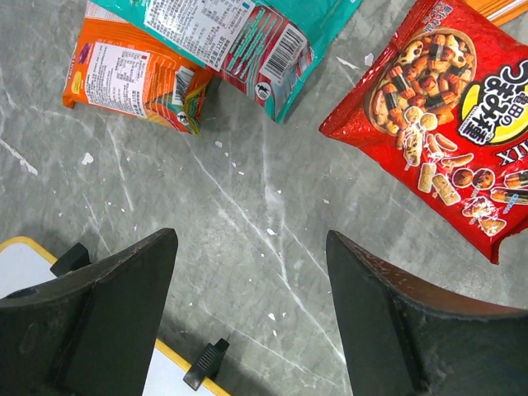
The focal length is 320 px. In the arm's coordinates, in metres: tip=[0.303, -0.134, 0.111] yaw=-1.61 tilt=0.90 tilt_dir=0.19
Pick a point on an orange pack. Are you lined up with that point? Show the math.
Orange pack: at (124, 72)
Going straight down, the gripper lands at: (304, 224)
Offset right in the image: about -0.125 m
Offset up in the image: about 0.114 m
Image right, in the arm's axes = (cos(yaw), sin(yaw)) = (cos(-1.61), sin(-1.61)) = (-0.039, -0.999)
Image up, in the arm's axes = (-sin(yaw), cos(yaw)) = (0.999, -0.039)
Move = offset right * image right + offset up * image up = -0.125 * (-0.039, -0.999) + 0.114 * (0.999, -0.039) = (0.119, 0.120) m
New position = tip + move = (0.303, -0.134) + (0.119, 0.120) = (0.422, -0.014) m
Distance to move = sqrt(0.119^2 + 0.120^2) = 0.169 m
Lined up (within 0.02 m)? 0.169 >= 0.02, so no
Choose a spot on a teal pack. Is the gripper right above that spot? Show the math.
Teal pack: at (265, 45)
Going straight down, the gripper lands at: (304, 224)
Offset right in the image: about -0.018 m
Offset up in the image: about 0.120 m
Image right, in the arm's axes = (cos(yaw), sin(yaw)) = (cos(-1.61), sin(-1.61)) = (-0.039, -0.999)
Image up, in the arm's axes = (-sin(yaw), cos(yaw)) = (0.999, -0.039)
Move = offset right * image right + offset up * image up = -0.018 * (-0.039, -0.999) + 0.120 * (0.999, -0.039) = (0.121, 0.013) m
New position = tip + move = (0.303, -0.134) + (0.121, 0.013) = (0.424, -0.121) m
Distance to move = sqrt(0.121^2 + 0.013^2) = 0.122 m
Lined up (within 0.02 m)? 0.122 >= 0.02, so no
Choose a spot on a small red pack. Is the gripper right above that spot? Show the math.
Small red pack: at (437, 110)
Going straight down, the gripper lands at: (304, 224)
Offset right in the image: about 0.085 m
Offset up in the image: about 0.070 m
Image right, in the arm's axes = (cos(yaw), sin(yaw)) = (cos(-1.61), sin(-1.61)) = (-0.039, -0.999)
Image up, in the arm's axes = (-sin(yaw), cos(yaw)) = (0.999, -0.039)
Move = offset right * image right + offset up * image up = 0.085 * (-0.039, -0.999) + 0.070 * (0.999, -0.039) = (0.067, -0.088) m
New position = tip + move = (0.303, -0.134) + (0.067, -0.088) = (0.370, -0.222) m
Distance to move = sqrt(0.067^2 + (-0.088)^2) = 0.111 m
Lined up (within 0.02 m)? 0.111 >= 0.02, so no
